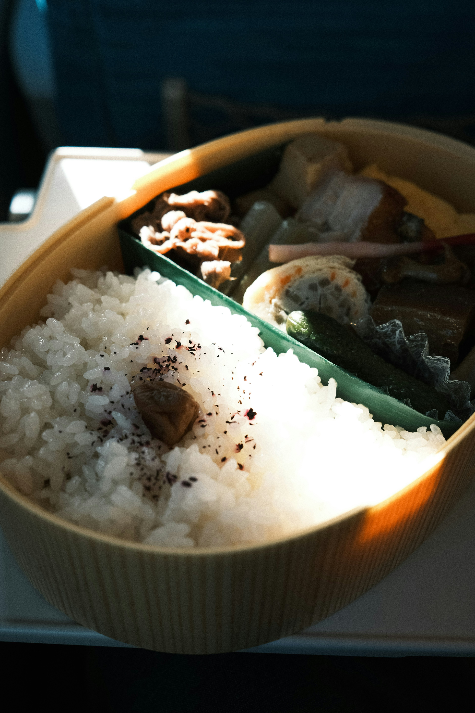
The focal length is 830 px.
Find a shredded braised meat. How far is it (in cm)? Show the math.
Location: (193, 232)
Endpoints: (142, 213), (241, 257)
Apparent span = sqrt((241 - 142)**2 + (257 - 213)**2) = 108 px
Physical span ~ 3.7 cm
Distance = focal length * physical span / apparent span = 830 * 3.7 / 108 = 28.4 cm
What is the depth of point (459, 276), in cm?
27.7
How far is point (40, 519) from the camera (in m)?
0.195
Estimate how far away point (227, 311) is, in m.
0.259
